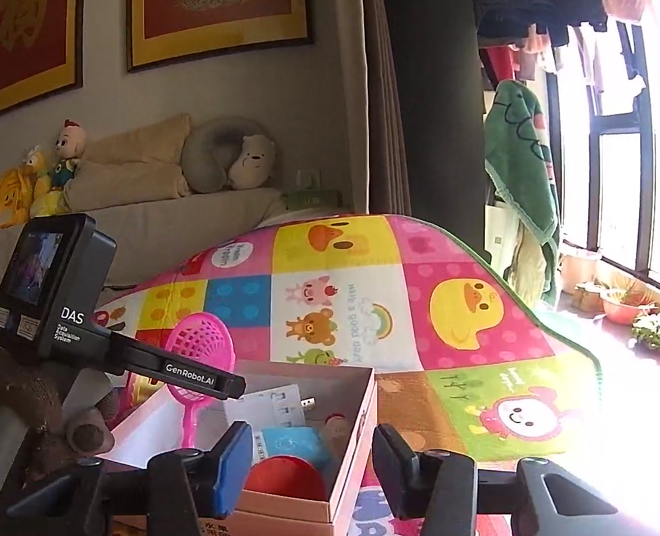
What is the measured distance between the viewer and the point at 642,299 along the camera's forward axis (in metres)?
2.125

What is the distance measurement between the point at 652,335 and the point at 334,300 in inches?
74.84

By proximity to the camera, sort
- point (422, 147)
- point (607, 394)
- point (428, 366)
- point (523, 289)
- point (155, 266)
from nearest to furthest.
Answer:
point (607, 394) → point (428, 366) → point (422, 147) → point (155, 266) → point (523, 289)

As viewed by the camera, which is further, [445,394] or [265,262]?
[265,262]

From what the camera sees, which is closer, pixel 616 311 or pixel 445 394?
pixel 445 394

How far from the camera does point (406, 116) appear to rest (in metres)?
1.111

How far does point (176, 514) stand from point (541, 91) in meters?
3.608

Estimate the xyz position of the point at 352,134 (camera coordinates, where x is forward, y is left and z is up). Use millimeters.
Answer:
(993, -53, 308)

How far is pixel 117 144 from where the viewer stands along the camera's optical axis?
1.448 m

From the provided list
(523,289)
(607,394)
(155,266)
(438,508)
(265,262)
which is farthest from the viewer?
(523,289)

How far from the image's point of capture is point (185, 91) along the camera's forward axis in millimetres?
1483

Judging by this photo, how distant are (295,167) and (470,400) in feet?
3.919

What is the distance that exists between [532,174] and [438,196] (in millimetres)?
510

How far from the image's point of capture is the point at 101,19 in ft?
4.630

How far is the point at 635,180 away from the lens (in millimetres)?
2383

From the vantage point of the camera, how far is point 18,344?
21.5 centimetres

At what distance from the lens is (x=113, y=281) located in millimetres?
1360

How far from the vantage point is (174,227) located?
1350 millimetres

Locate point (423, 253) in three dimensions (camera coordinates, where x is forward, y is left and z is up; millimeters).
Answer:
(706, -150, 25)

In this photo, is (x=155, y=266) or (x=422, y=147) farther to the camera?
(x=155, y=266)

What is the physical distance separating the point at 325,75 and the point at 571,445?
1.393m

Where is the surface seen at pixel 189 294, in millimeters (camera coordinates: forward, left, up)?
(659, 214, -38)

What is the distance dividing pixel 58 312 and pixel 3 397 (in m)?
0.068
